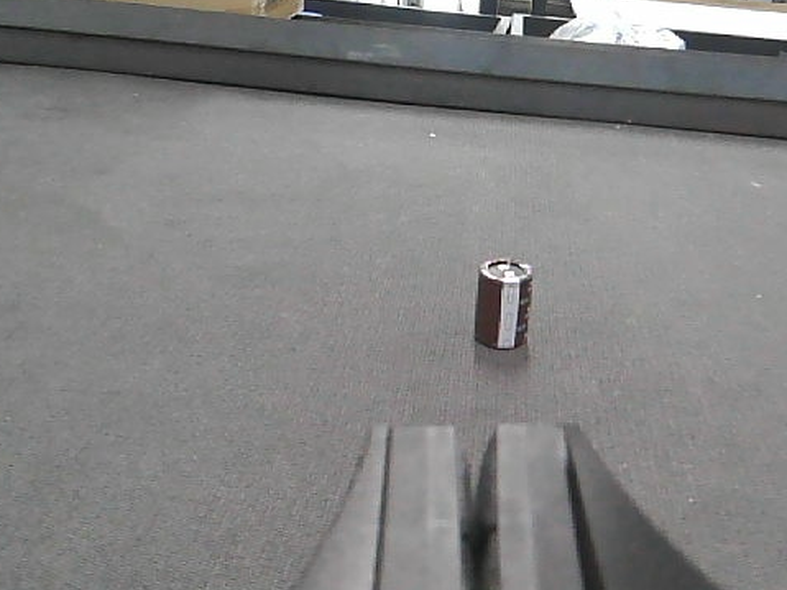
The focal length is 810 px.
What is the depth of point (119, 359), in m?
0.413
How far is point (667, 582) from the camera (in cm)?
8.1
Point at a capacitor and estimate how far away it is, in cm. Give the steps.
Position in the image: (503, 306)
Edge pixels: (498, 349), (508, 259)
Apparent span = sqrt((508 - 498)^2 + (349 - 259)^2) = 91 px
Real span ≈ 5.0 cm
Distance = focal length * real span / apparent span = 810 * 5.0 / 91 = 44.5 cm
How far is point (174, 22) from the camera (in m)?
0.895
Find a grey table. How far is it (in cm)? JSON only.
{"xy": [196, 306], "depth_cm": 46.9}
